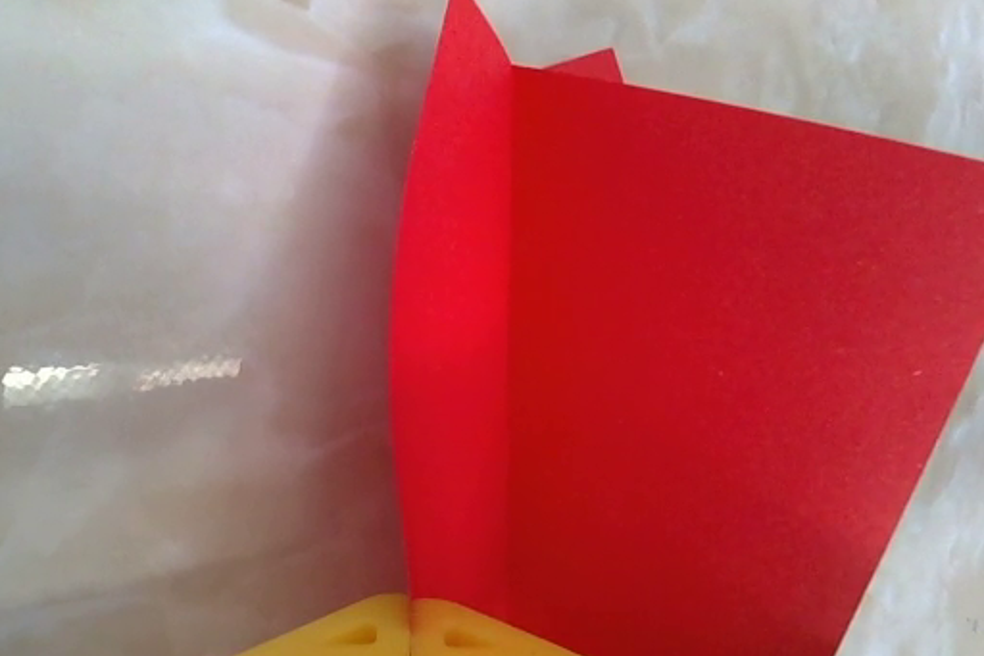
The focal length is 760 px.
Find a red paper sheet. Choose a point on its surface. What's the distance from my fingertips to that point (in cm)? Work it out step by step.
Where the fingertips would meet: at (413, 636), depth ≈ 9.4 cm
Red paper sheet: at (690, 324), depth ≈ 10.3 cm
Ahead = object depth - fingertip depth = 10.3 - 9.4 = 0.9 cm
Right of the fingertips ≈ 3.8 cm
Down from the fingertips ≈ -3.9 cm
Distance = √(ahead² + right² + down²) = √(0.9² + 3.8² + (-3.9)²) = 5.5 cm
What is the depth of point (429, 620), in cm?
8.3
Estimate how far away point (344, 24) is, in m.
0.107
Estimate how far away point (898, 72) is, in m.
0.212
